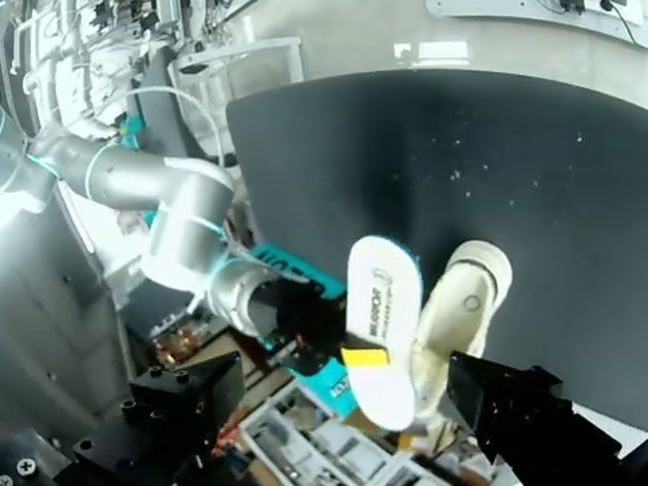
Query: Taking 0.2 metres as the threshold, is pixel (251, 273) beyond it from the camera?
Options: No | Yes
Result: Yes
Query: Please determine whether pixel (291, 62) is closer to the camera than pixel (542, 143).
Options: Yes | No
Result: No
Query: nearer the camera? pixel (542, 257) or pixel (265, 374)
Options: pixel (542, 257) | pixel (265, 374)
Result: pixel (542, 257)
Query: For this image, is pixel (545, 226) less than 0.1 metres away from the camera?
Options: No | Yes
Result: No
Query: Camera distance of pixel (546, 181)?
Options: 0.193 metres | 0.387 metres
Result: 0.193 metres
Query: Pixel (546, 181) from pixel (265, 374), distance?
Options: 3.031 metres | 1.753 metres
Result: 3.031 metres
